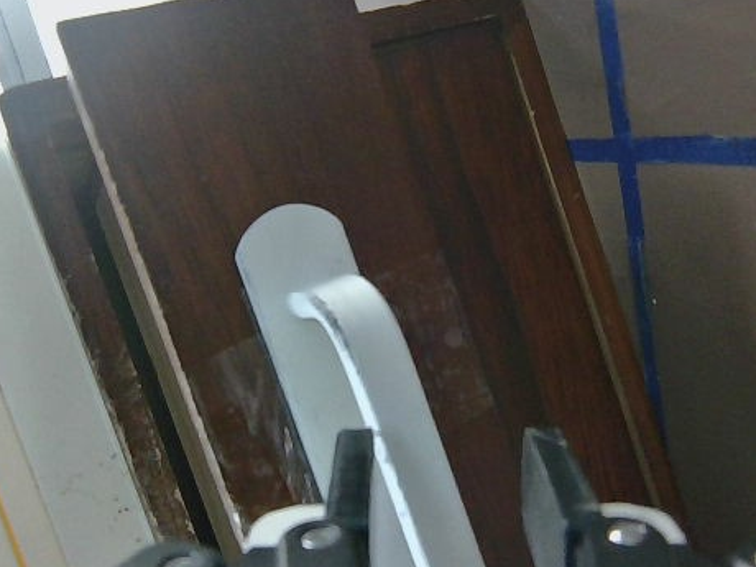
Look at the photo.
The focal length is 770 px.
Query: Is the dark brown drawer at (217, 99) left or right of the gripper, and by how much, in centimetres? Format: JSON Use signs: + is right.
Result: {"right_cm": -5.9}
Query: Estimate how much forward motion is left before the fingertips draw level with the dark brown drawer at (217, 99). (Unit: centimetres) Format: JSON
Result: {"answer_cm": 5.8}
